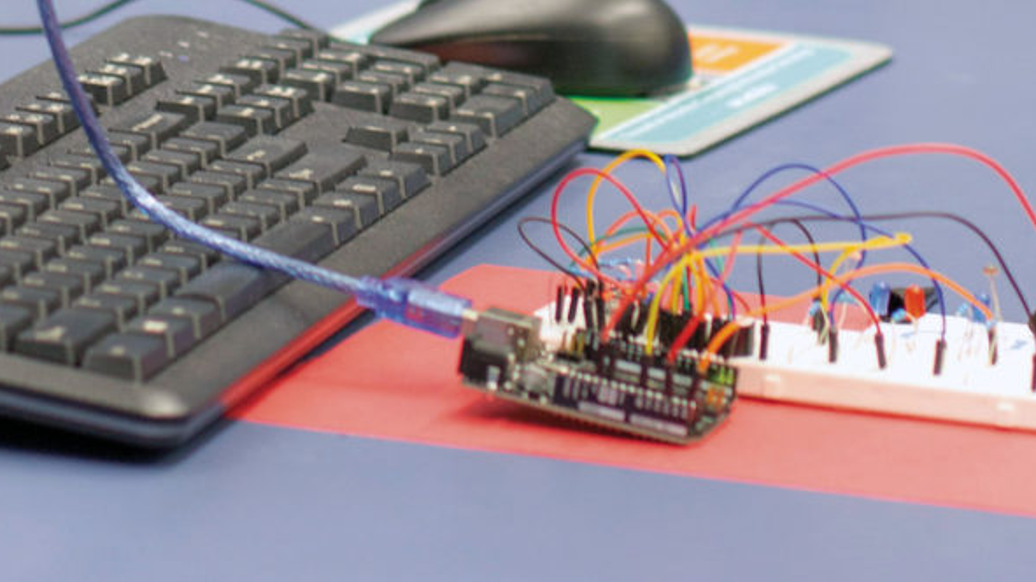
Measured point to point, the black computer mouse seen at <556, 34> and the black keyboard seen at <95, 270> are 0.31 meters apart.
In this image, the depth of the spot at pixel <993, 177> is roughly 1.16 meters.
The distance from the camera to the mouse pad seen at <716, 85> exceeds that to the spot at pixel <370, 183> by 0.19 meters.
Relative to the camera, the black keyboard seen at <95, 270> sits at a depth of 0.99 meters.
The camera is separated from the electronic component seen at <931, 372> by 0.98 meters.
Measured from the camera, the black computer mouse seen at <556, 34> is 1.24 meters away.
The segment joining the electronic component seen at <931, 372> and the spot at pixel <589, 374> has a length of 0.10 meters.
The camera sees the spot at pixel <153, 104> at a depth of 1.14 meters.
